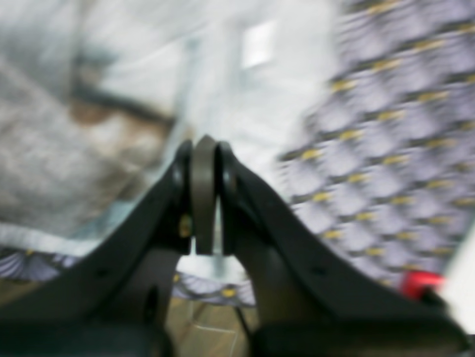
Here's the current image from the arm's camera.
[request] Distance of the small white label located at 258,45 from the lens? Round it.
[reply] It's 13 centimetres away.
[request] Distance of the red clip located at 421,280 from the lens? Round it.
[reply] It's 20 centimetres away.
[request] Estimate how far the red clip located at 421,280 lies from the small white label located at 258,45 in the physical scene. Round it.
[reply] About 21 centimetres apart.
